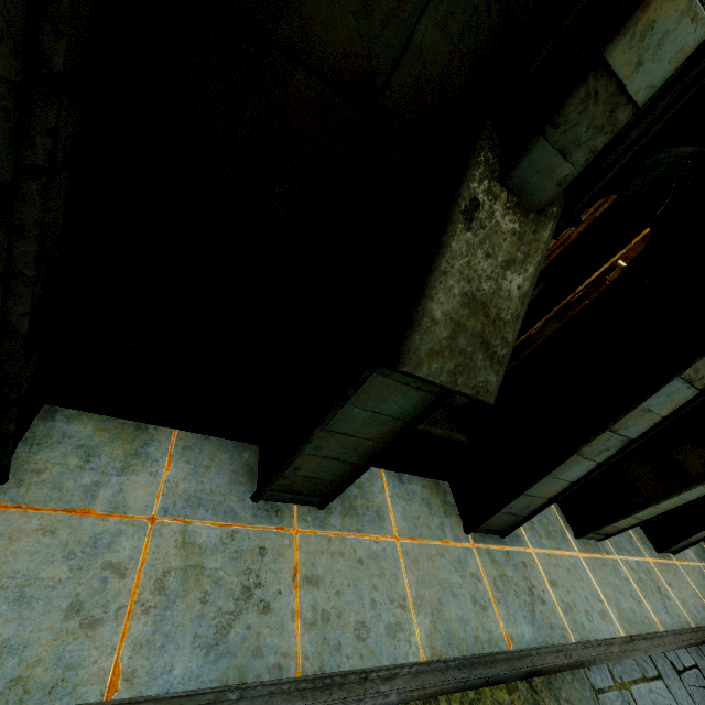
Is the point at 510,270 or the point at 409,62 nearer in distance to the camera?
the point at 409,62

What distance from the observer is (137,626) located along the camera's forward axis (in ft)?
6.90

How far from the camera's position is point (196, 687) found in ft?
6.77

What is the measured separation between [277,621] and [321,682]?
0.54 metres

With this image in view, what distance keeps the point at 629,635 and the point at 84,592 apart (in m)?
6.05

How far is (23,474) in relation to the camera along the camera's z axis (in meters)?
2.29

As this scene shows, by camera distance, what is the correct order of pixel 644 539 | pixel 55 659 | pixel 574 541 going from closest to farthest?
pixel 55 659 → pixel 574 541 → pixel 644 539

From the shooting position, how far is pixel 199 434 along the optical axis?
3148mm

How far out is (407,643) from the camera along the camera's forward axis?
2895mm

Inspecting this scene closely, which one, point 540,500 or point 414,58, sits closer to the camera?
point 414,58

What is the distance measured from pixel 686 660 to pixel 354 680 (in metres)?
5.99

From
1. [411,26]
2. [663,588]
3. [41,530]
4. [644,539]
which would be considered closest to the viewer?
[411,26]

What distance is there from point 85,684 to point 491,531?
3959mm

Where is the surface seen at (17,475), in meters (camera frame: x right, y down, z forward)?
(-2.16, 0.79, 2.27)

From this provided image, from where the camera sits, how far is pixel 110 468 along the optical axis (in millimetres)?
2588

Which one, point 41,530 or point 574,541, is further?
point 574,541

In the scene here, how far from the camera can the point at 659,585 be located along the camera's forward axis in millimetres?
5691

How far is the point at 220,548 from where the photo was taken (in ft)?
8.62

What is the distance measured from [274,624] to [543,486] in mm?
2954

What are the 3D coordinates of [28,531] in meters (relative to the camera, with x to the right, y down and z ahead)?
(-1.96, 1.08, 2.12)

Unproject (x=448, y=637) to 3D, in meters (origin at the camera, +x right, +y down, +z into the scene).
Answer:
(0.86, 2.53, 3.13)

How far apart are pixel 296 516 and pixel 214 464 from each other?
855 millimetres

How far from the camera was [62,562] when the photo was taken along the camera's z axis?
6.94ft
